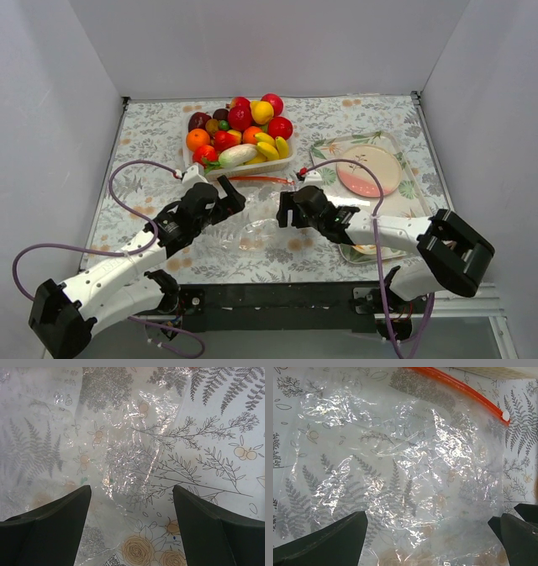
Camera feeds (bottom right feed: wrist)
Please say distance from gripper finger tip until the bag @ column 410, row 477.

12.8 cm

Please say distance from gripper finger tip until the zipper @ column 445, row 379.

20.6 cm

